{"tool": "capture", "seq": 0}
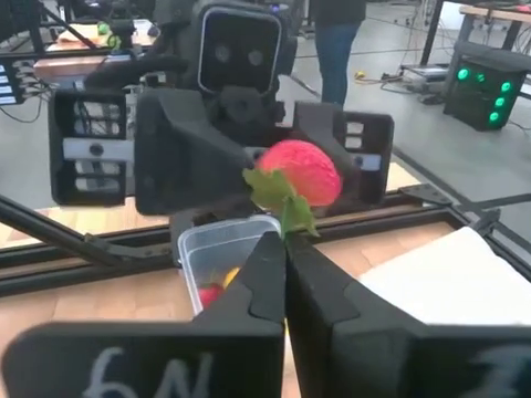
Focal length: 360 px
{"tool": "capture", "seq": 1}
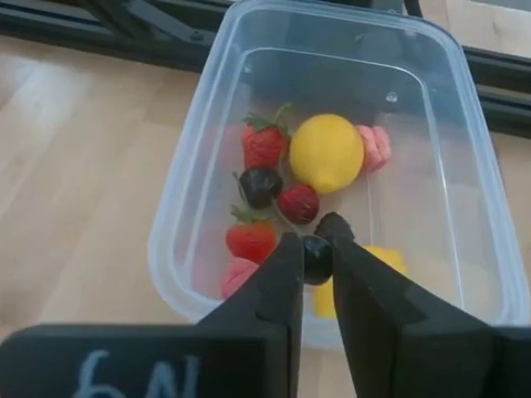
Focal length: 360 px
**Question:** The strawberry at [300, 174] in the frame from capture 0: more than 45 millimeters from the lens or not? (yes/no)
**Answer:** yes

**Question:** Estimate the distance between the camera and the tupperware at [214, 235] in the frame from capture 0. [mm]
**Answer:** 427 millimeters

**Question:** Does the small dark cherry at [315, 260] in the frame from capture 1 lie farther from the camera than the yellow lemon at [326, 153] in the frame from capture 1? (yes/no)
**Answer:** no

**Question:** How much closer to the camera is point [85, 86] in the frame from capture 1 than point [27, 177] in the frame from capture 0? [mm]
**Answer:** 1822 millimeters

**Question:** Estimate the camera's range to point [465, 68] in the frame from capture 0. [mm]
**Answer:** 3093 millimeters

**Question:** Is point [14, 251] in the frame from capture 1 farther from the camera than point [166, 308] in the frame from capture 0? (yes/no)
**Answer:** no

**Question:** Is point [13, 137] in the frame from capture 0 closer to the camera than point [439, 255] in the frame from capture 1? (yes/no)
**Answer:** no

